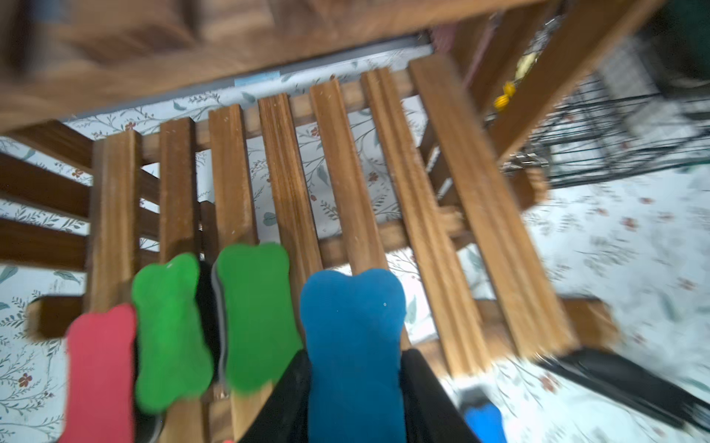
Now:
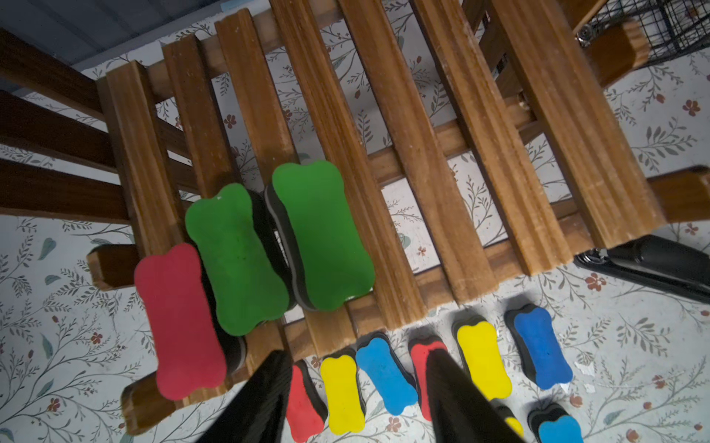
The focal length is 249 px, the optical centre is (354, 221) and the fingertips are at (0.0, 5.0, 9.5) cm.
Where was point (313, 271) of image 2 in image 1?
[239, 350]
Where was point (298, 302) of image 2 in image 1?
[220, 379]
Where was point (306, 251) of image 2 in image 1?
[235, 331]
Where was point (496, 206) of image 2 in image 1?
[428, 304]
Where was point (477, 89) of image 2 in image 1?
[417, 198]
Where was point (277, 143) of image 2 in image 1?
[239, 218]
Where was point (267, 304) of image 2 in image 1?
[188, 379]
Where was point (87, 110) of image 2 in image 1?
[77, 165]
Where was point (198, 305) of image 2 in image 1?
[121, 371]
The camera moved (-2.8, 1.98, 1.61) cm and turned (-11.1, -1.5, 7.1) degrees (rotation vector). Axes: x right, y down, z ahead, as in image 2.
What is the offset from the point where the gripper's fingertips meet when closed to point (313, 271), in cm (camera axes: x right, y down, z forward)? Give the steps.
In image 1: (239, 350)
Lens distortion: small
Corrected for the turn = (239, 350) rotated by (11.1, 1.5, -7.1) degrees = (268, 304)
Shift in x = 268 - 313 = -45 px
Pixels from centre = 268 - 354 = -86 px
Depth = (focal length · move right - pixels from centre · move ahead) / shift = (249 · (-2.8) - (-86) · 1.61) / (-45) = (-697.2 - (-138.46)) / (-45) = -558.74 / (-45) = 12.4 cm
Right of the camera ≈ -2.1 cm
Down from the camera ≈ 2.3 cm
From the fingertips = (right, down, depth) - fingertips = (-2.1, 2.3, 12.4) - (0.0, 5.0, 9.5) = (-2.1, -2.7, 2.9) cm
Is that point where the fingertips would close? no
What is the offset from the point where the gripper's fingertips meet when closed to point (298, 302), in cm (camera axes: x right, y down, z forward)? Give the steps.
In image 1: (220, 379)
Lens distortion: small
Corrected for the turn = (220, 379) rotated by (11.1, 1.5, -7.1) degrees = (256, 329)
Shift in x = 256 - 298 = -42 px
Pixels from centre = 256 - 354 = -98 px
Depth = (focal length · move right - pixels from centre · move ahead) / shift = (249 · (-2.8) - (-98) · 1.61) / (-42) = (-697.2 - (-157.78)) / (-42) = -539.42 / (-42) = 12.8 cm
Right of the camera ≈ -2.9 cm
Down from the camera ≈ 3.9 cm
From the fingertips = (right, down, depth) - fingertips = (-2.9, 3.9, 12.8) - (0.0, 5.0, 9.5) = (-2.9, -1.1, 3.3) cm
Is that point where the fingertips would close? no
